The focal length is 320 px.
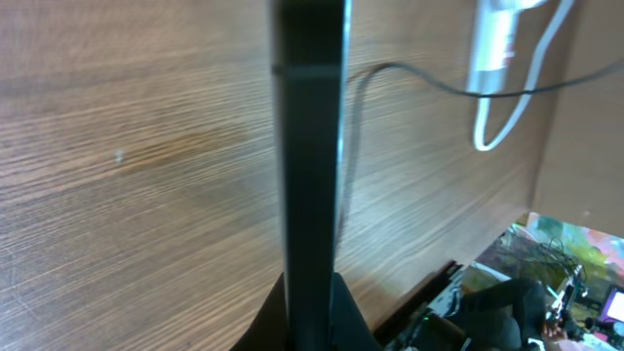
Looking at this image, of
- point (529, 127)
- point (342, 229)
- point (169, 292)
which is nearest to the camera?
point (169, 292)

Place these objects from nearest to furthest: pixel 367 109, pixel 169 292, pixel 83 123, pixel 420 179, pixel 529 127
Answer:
pixel 83 123
pixel 169 292
pixel 367 109
pixel 420 179
pixel 529 127

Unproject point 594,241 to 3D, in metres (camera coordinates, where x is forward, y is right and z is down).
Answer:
(1.885, 1.696, 0.391)

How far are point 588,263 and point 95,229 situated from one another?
2.56 meters

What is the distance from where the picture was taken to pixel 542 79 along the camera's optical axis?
60.8 cm

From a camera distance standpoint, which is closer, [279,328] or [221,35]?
[279,328]

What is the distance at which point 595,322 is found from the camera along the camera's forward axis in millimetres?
1805

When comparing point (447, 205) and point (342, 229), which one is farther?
point (447, 205)

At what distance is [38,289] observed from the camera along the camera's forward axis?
18.5 cm

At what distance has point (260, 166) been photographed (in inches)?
10.18

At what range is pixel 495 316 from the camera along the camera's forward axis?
1445mm

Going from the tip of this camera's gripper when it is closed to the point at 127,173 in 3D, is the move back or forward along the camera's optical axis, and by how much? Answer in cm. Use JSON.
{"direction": "forward", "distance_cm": 10.2}

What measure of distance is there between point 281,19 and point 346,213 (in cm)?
31.5

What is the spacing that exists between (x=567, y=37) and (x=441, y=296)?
576 mm

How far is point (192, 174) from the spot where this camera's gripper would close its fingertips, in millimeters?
159

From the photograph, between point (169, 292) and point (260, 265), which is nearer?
point (169, 292)

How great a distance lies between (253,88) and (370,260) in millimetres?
269

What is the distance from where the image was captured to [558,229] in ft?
6.62

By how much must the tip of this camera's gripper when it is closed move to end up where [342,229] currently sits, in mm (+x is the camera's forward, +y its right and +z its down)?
(255, 34, 25)

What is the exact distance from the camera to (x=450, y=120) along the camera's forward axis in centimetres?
43.1

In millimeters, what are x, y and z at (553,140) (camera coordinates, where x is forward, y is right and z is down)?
(730, 560, -83)

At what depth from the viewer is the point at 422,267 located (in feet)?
1.68

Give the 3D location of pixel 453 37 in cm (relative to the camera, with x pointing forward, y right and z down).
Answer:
(37.9, 17.0, -16.8)

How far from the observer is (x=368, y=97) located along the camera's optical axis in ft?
1.03

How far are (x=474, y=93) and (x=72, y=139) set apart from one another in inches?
18.36

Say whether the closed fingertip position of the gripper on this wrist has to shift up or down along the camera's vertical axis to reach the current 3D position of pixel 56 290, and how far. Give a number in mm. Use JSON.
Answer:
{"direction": "down", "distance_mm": 36}

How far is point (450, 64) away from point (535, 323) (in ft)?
5.37
